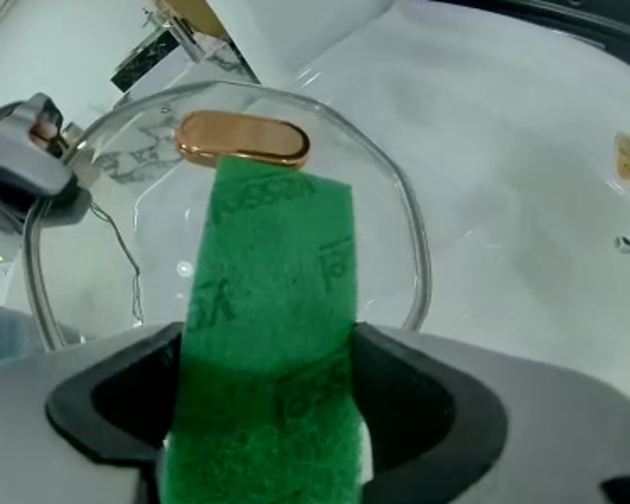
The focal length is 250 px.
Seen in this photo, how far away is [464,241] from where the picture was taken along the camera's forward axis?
21.4 centimetres

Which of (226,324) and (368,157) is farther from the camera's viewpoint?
(368,157)

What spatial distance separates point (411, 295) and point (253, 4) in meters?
0.347

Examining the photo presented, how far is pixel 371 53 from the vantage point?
0.814 feet

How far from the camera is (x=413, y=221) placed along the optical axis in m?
0.232

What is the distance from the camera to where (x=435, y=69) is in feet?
0.723

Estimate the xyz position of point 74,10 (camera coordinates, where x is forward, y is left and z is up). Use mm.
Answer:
(1286, 2733, 2734)

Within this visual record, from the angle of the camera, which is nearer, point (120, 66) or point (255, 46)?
point (255, 46)

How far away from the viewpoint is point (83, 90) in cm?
200.4

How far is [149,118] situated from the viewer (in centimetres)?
45.8

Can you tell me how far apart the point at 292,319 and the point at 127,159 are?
66.0 centimetres

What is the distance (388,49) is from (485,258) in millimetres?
249

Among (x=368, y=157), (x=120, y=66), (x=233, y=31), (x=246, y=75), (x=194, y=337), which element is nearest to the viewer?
(x=194, y=337)

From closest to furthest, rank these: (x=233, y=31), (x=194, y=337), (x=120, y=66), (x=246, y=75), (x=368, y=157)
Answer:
(x=194, y=337) < (x=368, y=157) < (x=233, y=31) < (x=246, y=75) < (x=120, y=66)

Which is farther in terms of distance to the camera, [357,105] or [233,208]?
[357,105]

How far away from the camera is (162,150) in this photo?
53.4 cm

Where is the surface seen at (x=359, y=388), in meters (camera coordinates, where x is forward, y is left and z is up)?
(0.091, -0.017, -0.049)

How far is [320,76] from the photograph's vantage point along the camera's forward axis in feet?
0.848

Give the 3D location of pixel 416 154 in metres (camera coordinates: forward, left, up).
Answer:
(0.252, -0.110, 0.098)

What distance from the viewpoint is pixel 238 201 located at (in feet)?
0.319

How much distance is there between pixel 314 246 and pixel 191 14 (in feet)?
4.628

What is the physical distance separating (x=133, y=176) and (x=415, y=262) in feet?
2.210

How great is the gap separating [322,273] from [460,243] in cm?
16.8
